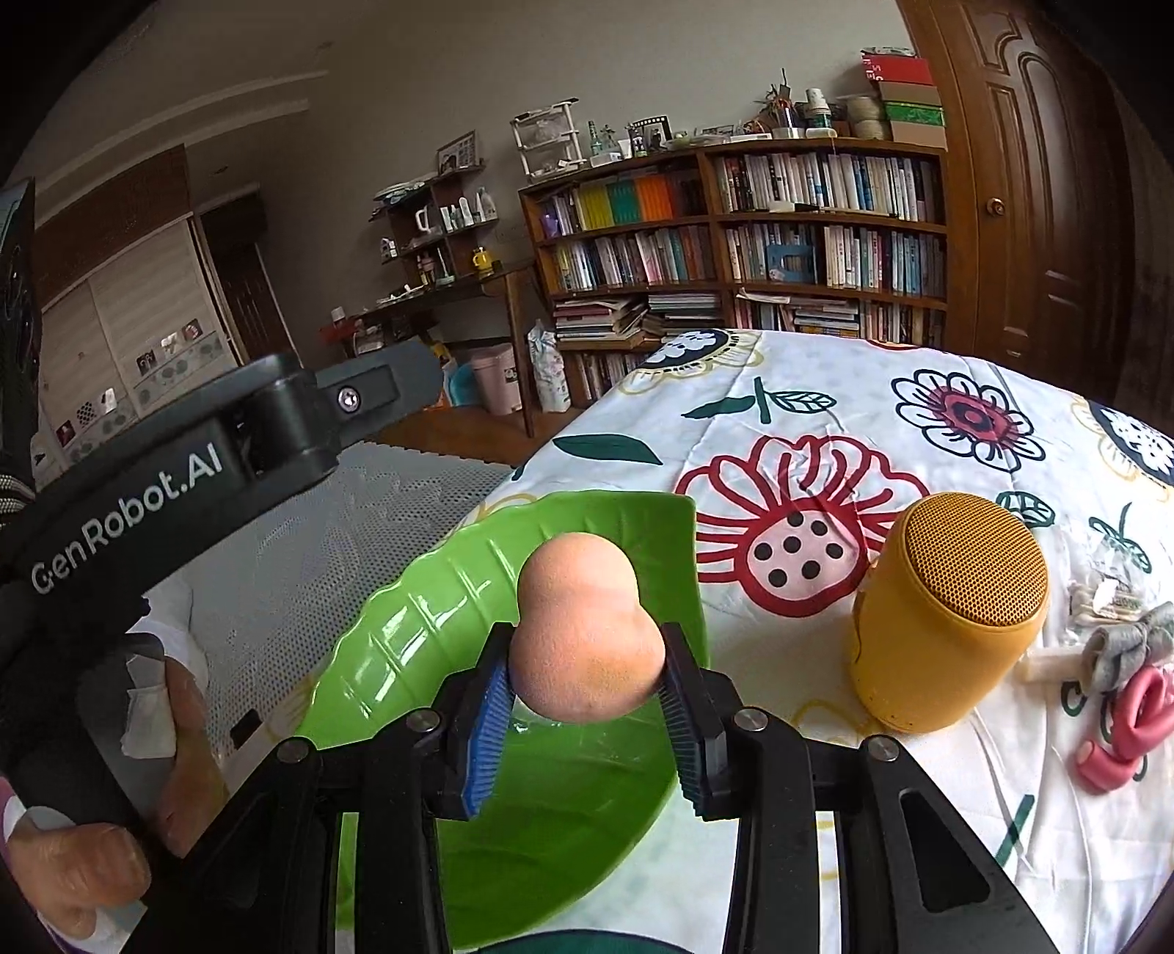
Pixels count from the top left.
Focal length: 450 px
check: width of the orange gourd-shaped sponge < 2.4 centimetres? Yes or no?
no
Between the yellow cylindrical speaker at pixel 952,604 and the orange gourd-shaped sponge at pixel 585,650, what's the distance?
10.8 centimetres
